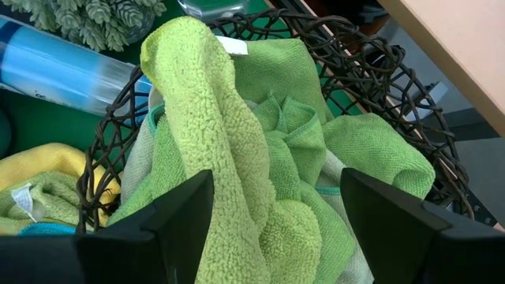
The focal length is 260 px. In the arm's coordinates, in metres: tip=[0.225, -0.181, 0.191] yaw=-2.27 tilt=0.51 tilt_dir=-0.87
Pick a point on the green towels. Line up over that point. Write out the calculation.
Green towels: at (260, 158)
Where the gripper would land: (263, 183)
Offset right in the image ≈ -0.002 m
Offset up in the image ≈ 0.013 m
Image right, in the arm's axes = (cos(yaw), sin(yaw)) = (cos(-2.27), sin(-2.27)) = (-0.644, -0.765)
Image up, in the arm's axes = (-sin(yaw), cos(yaw)) = (0.765, -0.644)
Move = offset right × image right + offset up × image up = -0.002 × (-0.644, -0.765) + 0.013 × (0.765, -0.644) = (0.011, -0.007) m
Target = tip + move = (0.225, -0.181) + (0.011, -0.007) = (0.236, -0.188) m
Length of the move = √(0.011² + (-0.007)²) = 0.013 m
Lined up before moving (within 0.02 m)? 0.013 < 0.02, so yes
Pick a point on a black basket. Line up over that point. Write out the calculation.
Black basket: at (371, 87)
Where the gripper would land: (263, 183)
Offset right in the image ≈ 0.131 m
Offset up in the image ≈ 0.098 m
Image right, in the arm's axes = (cos(yaw), sin(yaw)) = (cos(-2.27), sin(-2.27)) = (-0.644, -0.765)
Image up, in the arm's axes = (-sin(yaw), cos(yaw)) = (0.765, -0.644)
Move = offset right × image right + offset up × image up = 0.131 × (-0.644, -0.765) + 0.098 × (0.765, -0.644) = (-0.009, -0.163) m
Target = tip + move = (0.225, -0.181) + (-0.009, -0.163) = (0.216, -0.344) m
Length of the move = √((-0.009)² + (-0.163)²) = 0.163 m
Lined up before moving (within 0.02 m)? 0.163 ≥ 0.02, so no
